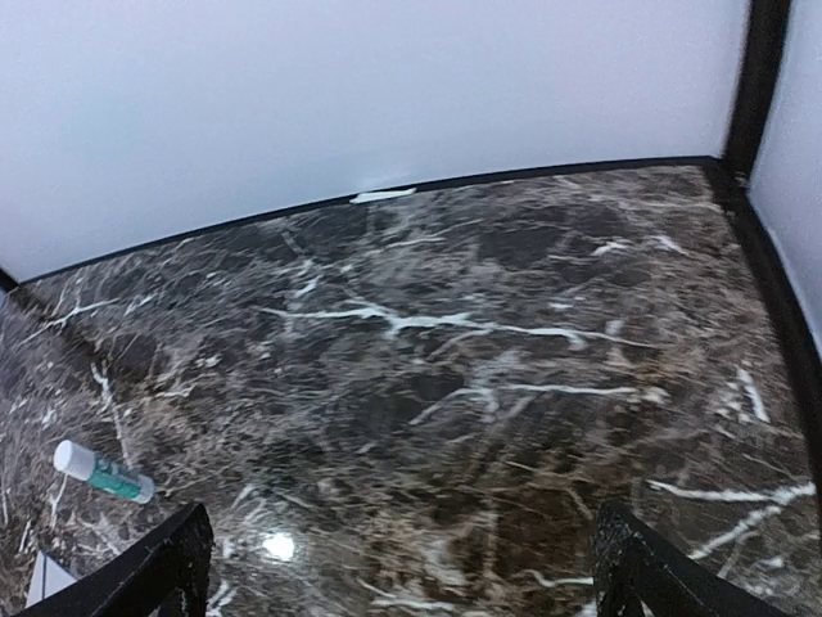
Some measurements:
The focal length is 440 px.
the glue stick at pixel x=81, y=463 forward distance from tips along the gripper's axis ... 4 in.
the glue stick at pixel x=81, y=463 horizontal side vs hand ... Left.
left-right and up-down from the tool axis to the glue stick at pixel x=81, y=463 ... 9 in left / 5 in down.
